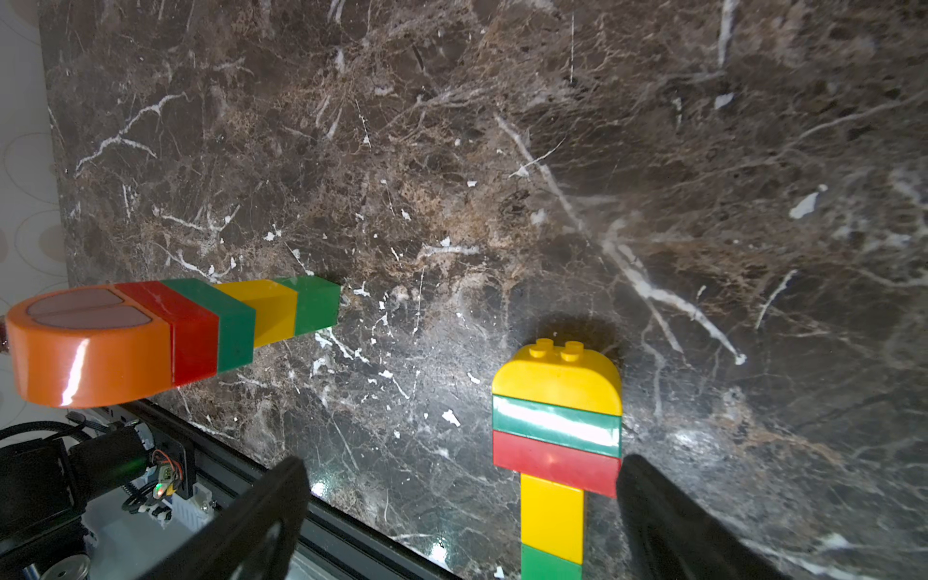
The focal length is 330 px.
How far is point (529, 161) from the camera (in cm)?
18.5
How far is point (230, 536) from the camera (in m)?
0.07
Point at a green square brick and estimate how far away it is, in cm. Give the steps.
Location: (236, 315)
Endpoints: (198, 280), (249, 363)
Size in the image = sqrt((249 - 198)^2 + (363 - 280)^2) = 97 px
Actual size: about 5.6 cm
Depth = focal length * actual size / size in the image = 330 * 5.6 / 97 = 19.1 cm
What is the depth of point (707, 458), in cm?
16.3
